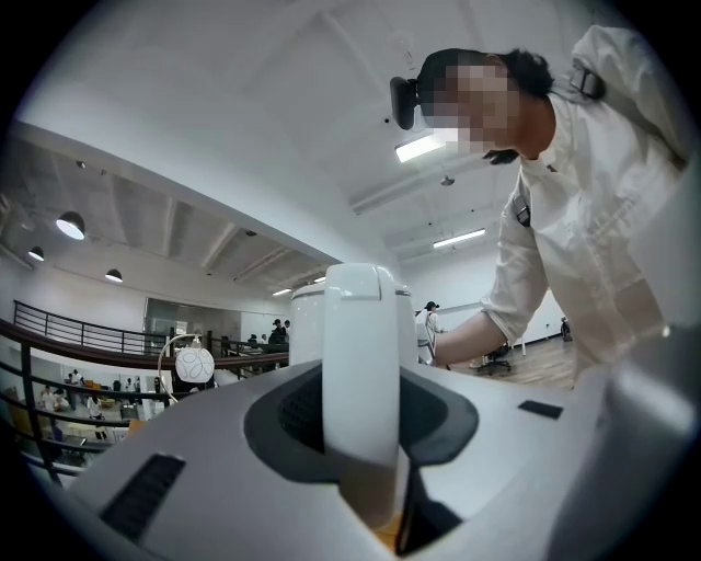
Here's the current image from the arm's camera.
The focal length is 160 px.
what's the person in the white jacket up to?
They seem to be leaning over and reaching toward a white appliance-like object, but the exact task isn't clear.
Tell me how far into the scene the surface at x=487, y=258 sits, measured from the camera. Round it. Answer in a sentence.
The depth is 4.0 metres.
I want the depth gap: how far behind the spot located at x=367, y=352 is the surface at x=405, y=236? Round it. Tell me briefly.
Around 4.1 metres, I think.
What's the depth to the surface at x=209, y=317? Round it. Tell me briefly.
Depth: 4.5 metres.
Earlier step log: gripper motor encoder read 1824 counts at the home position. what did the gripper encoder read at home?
It read 1824 counts at the home position.
i need the depth for the surface at x=325, y=248
Round it. Tell me briefly.
About 2.2 metres.
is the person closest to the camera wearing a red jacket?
No, it's white.
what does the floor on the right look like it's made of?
It looks like wood, or a wood-look laminate.
